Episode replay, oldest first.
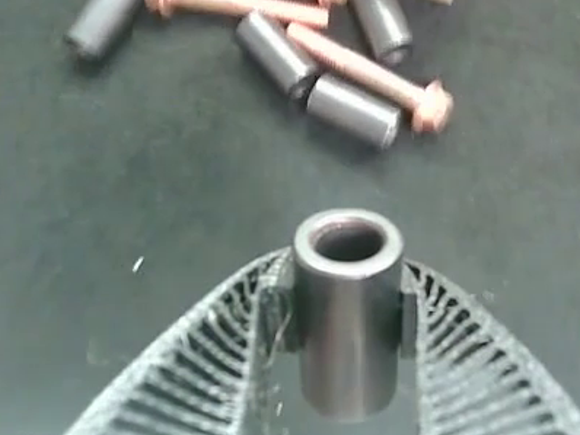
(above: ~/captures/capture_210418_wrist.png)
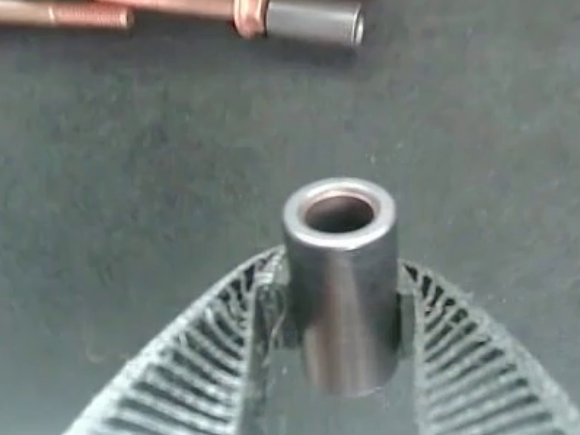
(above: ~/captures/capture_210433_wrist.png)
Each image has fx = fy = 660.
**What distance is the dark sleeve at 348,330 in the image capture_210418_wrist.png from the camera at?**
About 11.2 cm

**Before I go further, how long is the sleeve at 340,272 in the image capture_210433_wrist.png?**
About 4.1 cm

